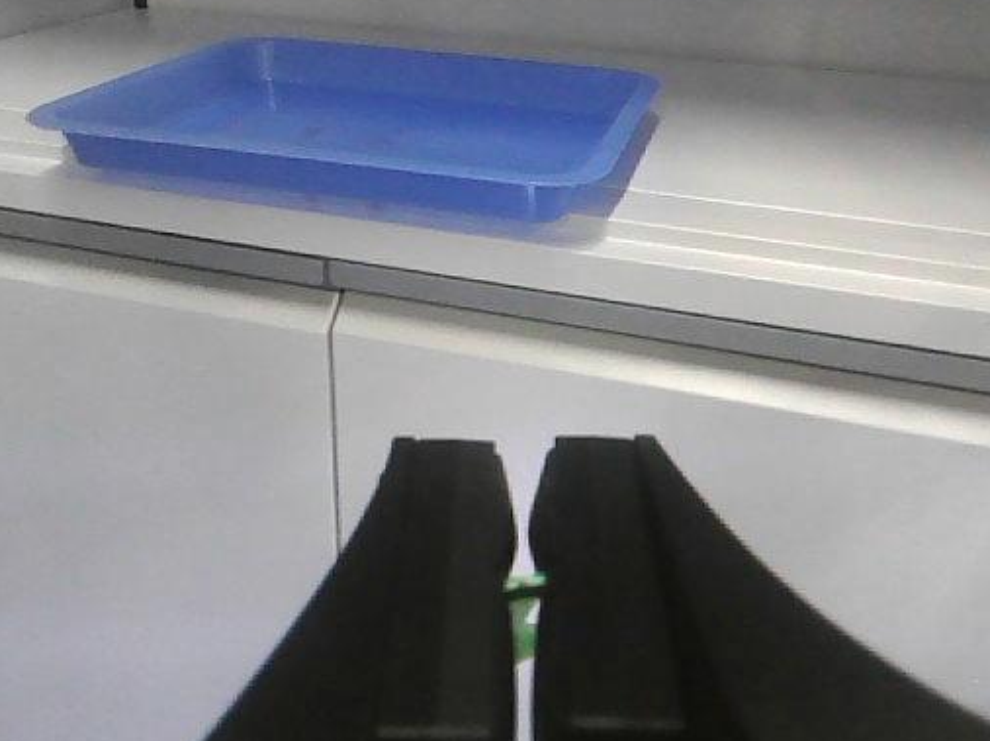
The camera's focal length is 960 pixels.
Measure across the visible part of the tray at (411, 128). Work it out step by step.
Actual span ≈ 32.9 cm
Endpoints: (69, 96), (622, 149)
Apparent span = √((622 - 69)² + (149 - 96)²) = 556 px
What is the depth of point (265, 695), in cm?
7.3
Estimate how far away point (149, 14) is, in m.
0.977
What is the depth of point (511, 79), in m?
0.694
